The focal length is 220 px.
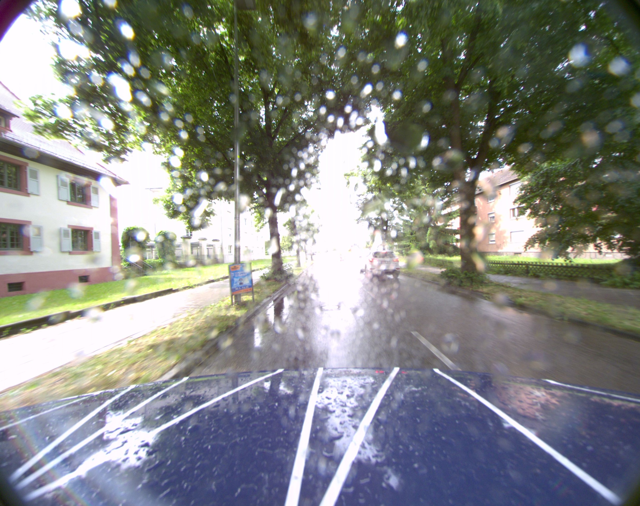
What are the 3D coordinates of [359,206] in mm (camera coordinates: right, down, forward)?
(3662, -4693, 21587)

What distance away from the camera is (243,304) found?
7136 millimetres

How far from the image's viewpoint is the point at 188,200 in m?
9.47

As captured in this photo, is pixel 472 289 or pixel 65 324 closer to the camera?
pixel 65 324

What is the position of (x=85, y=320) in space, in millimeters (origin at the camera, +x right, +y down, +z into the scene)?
(-5941, 1636, 5663)

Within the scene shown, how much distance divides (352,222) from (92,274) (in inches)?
789

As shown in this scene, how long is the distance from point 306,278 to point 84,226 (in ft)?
47.0

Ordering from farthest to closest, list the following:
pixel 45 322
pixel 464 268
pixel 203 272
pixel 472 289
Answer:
pixel 203 272 → pixel 464 268 → pixel 472 289 → pixel 45 322

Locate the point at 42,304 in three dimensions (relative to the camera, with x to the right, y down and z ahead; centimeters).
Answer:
(-991, 174, 799)

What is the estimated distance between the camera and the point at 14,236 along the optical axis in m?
12.2

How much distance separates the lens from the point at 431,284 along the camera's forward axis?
1095cm

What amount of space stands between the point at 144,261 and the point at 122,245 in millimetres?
1852

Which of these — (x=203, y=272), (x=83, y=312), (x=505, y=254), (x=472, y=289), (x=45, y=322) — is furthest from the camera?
(x=505, y=254)

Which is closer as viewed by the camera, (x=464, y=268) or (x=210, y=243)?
(x=464, y=268)

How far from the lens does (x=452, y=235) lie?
30320 mm

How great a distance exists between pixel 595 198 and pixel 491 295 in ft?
26.2

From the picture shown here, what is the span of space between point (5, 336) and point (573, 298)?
1396cm

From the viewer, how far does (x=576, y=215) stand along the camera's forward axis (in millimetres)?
10972

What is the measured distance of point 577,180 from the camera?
1254 cm

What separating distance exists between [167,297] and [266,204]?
20.6 feet

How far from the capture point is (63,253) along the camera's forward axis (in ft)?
42.4

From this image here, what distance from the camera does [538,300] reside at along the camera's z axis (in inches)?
260

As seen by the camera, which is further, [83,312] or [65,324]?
[83,312]
